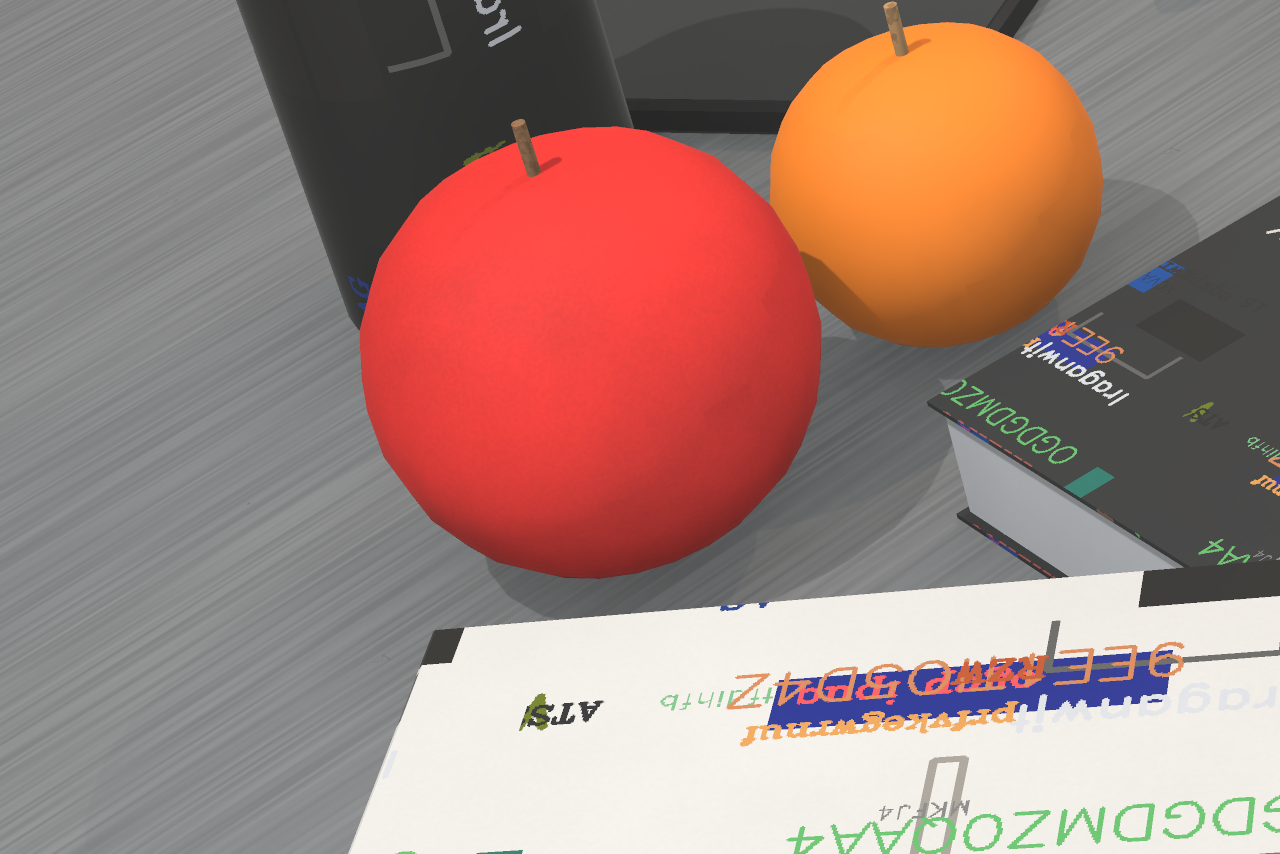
(1) Tell me the distance from the viewpoint to the point at (1048, 803).
Solution: 49.9 cm.
(2) Tell me the distance from the viewpoint to the point at (392, 718).
Solution: 67.6 cm.
(3) Tell me the distance from the viewpoint to the point at (621, 250).
Solution: 65.0 cm.
(4) Tell me the distance from the viewpoint to the point at (280, 158).
Solution: 86.2 cm.
(5) Tell me the distance from the viewpoint to the point at (1140, 5).
Solution: 81.8 cm.
(6) Tell me the distance from the viewpoint to the point at (598, 414).
Solution: 64.7 cm.
(7) camera to the point at (610, 112) distance pls
Solution: 75.7 cm.
